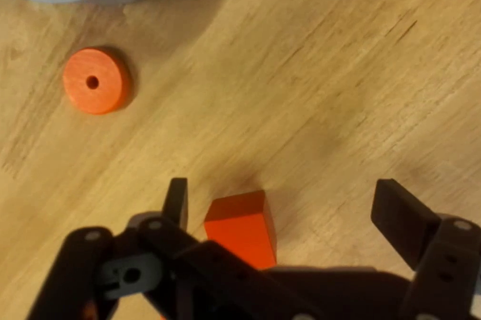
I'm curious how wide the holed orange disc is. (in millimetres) 37
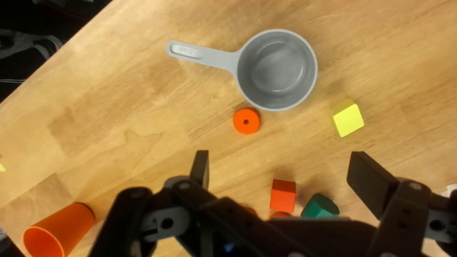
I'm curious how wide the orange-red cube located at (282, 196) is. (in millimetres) 33
